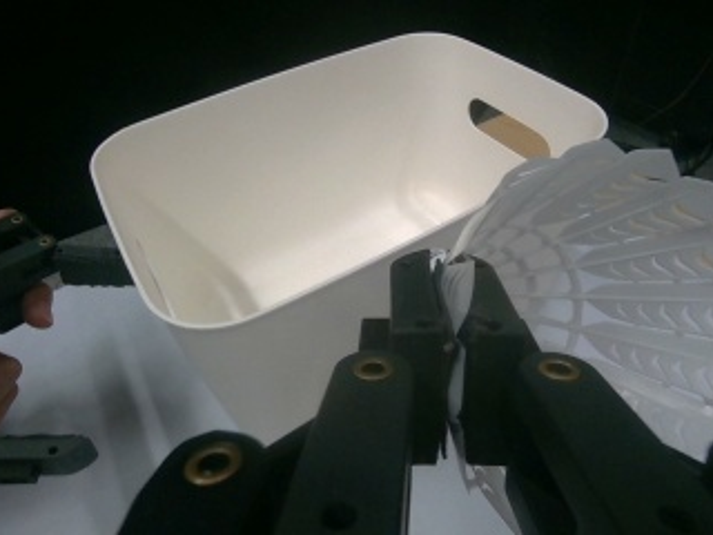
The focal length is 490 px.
Question: How far into the scene is the spot at pixel x=388, y=371, counting from the camera in cm? Tell me briefly.
Answer: Maybe 7.2 cm.

Question: How far does the spot at pixel x=197, y=83 lie from the point of view of this shot in cm? Tell me briefly.
Answer: About 117.3 cm from the camera.

Question: Depth estimate for the spot at pixel x=212, y=110, please. [cm] Answer in a sentence.
Answer: The depth is 31.7 cm.

